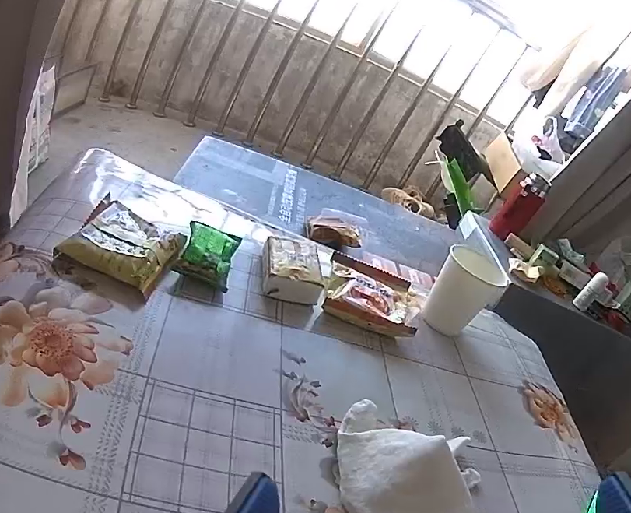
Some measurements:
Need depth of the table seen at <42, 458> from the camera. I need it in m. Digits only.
0.232
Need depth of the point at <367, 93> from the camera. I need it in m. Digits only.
2.074
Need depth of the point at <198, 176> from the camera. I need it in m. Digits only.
0.717
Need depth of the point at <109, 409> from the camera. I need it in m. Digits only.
0.282
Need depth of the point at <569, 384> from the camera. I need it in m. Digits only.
1.105
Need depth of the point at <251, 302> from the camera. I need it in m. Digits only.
0.436
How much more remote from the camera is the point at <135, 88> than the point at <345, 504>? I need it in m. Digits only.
1.753
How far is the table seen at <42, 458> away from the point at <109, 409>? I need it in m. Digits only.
0.060
